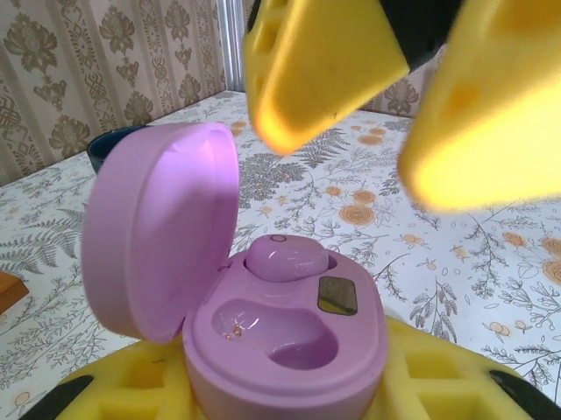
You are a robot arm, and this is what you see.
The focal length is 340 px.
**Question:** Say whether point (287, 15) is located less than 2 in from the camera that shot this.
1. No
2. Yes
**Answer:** 1

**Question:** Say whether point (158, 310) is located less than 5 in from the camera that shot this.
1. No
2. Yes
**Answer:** 2

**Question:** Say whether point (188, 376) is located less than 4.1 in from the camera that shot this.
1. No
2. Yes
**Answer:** 2

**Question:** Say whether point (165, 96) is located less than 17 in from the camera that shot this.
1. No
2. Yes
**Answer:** 1

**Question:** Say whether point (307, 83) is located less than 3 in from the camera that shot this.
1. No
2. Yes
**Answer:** 1

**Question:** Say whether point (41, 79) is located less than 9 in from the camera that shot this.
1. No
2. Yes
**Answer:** 1

